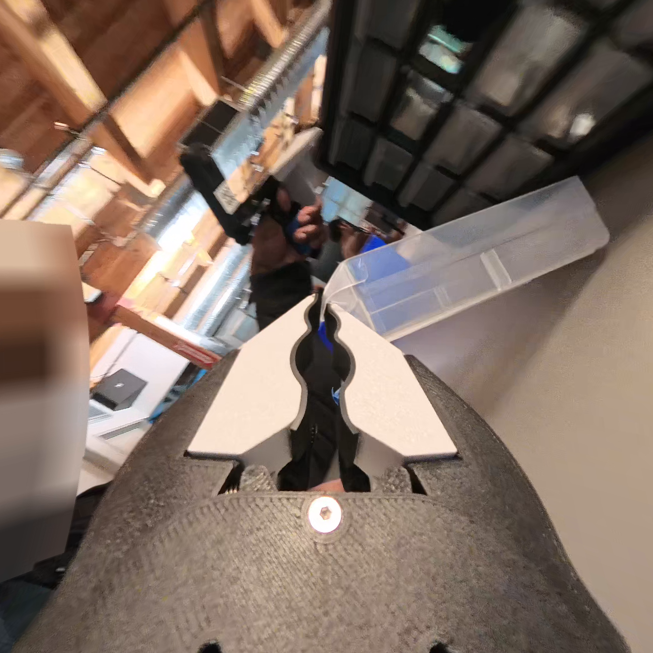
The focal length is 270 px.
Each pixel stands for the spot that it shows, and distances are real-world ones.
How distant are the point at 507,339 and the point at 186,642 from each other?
20.2 centimetres

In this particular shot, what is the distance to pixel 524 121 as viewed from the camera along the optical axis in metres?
0.194

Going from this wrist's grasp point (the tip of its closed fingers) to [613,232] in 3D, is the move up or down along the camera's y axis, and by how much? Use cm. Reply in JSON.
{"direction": "up", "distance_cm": 3.6}

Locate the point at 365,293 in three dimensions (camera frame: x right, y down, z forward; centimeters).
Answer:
(1.9, -1.7, 13.6)

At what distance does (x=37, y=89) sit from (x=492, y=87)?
307.8 centimetres

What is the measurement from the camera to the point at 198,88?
2.957 meters

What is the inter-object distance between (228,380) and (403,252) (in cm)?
10.5

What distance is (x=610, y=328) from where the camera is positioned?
0.122 m

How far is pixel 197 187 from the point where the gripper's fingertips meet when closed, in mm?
295

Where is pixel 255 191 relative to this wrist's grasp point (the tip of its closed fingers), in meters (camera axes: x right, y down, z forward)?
(-0.077, -0.135, 0.151)

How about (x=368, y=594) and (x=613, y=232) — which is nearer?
(x=368, y=594)

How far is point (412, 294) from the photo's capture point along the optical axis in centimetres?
13.9

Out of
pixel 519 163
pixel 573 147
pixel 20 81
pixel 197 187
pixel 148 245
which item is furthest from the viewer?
pixel 148 245

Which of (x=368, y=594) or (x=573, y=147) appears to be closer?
(x=368, y=594)

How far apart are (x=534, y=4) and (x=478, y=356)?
20.1cm

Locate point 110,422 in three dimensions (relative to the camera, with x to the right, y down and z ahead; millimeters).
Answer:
(-2608, 1160, 3306)

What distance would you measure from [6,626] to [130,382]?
14.970 feet

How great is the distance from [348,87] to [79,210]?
3.462 metres

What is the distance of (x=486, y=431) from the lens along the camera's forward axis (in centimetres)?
7.1

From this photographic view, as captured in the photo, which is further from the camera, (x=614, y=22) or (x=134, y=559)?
(x=614, y=22)

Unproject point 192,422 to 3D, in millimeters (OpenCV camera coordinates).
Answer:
(-34, 25, 71)

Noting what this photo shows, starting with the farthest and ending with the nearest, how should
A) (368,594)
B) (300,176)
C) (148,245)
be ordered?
(148,245) > (300,176) > (368,594)

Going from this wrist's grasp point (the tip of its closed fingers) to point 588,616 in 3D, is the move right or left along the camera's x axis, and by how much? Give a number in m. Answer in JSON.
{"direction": "right", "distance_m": 0.043}

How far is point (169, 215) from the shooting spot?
8.322ft

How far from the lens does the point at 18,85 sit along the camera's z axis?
1797 mm

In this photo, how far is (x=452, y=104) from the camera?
20.8 cm

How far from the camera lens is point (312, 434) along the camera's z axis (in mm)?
359
